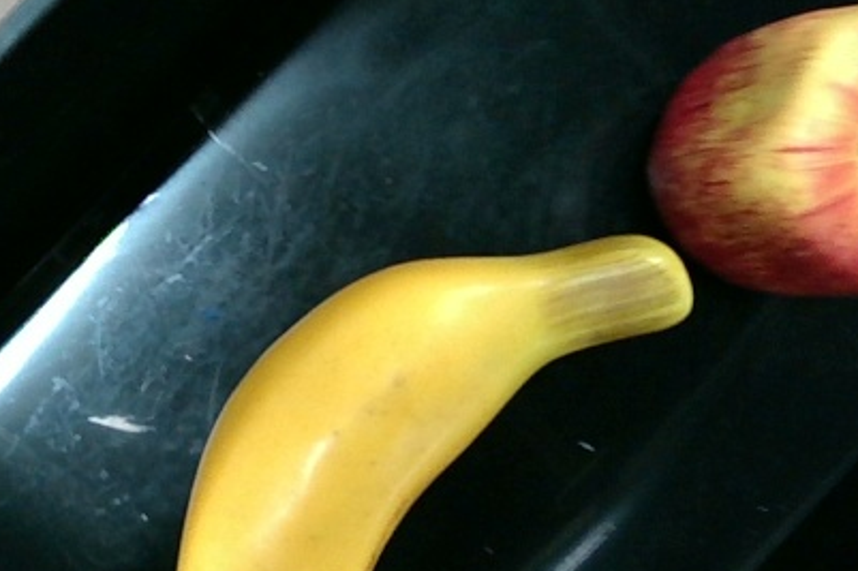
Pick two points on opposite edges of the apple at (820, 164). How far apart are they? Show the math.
Physical size ≈ 6.5 cm
Edges: (820, 11), (820, 296)
Size in the image = 296 - 11 = 285 px
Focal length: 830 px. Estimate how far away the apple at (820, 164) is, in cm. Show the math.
Distance from the camera = focal length · physical size / size in the image = 830 · 6.5 / 285 = 18.9 cm
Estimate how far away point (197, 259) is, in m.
0.23
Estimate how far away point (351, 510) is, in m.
0.13
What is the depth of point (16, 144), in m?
0.15
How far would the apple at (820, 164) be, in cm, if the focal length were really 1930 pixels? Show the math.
Distance from the camera = focal length · physical size / size in the image = 1930 · 6.5 / 285 = 44.0 cm
